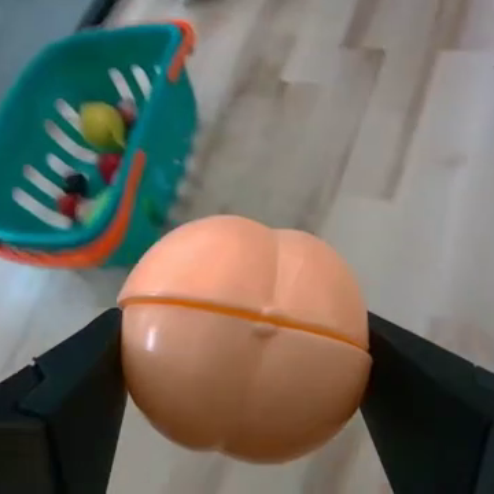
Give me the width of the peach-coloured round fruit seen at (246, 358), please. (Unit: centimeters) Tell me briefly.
The peach-coloured round fruit seen at (246, 358) is roughly 5.1 cm across.
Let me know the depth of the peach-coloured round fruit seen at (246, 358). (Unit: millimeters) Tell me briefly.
The distance from the camera to the peach-coloured round fruit seen at (246, 358) is 81 mm.
